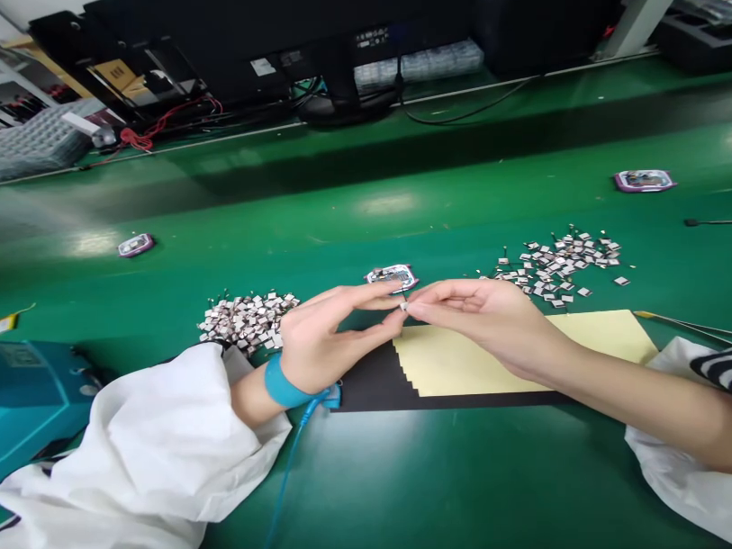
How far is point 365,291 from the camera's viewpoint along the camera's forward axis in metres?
0.174

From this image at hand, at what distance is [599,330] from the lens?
0.797 feet

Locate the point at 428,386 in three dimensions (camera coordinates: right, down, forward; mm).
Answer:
(52, 124, 240)

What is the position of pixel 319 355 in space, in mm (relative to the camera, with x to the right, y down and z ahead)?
(-29, 67, 179)

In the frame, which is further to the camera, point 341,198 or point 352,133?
point 352,133

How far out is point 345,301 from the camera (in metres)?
0.169

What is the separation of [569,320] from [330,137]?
1.959ft

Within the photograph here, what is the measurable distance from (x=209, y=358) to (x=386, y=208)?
29.2 cm

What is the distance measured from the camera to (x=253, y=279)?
335 mm

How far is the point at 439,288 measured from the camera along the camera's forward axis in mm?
207

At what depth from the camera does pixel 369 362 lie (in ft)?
0.840

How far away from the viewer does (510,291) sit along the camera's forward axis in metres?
0.193

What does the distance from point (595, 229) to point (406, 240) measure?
0.635ft

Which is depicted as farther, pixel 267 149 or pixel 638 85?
pixel 267 149

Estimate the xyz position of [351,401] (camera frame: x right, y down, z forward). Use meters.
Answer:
(-0.012, 0.139, 0.239)

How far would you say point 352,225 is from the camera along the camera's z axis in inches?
14.19

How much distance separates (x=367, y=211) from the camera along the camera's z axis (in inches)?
14.67

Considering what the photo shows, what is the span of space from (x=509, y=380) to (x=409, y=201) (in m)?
0.286

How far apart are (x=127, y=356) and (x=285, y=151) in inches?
23.34

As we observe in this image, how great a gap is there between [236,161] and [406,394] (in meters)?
0.757
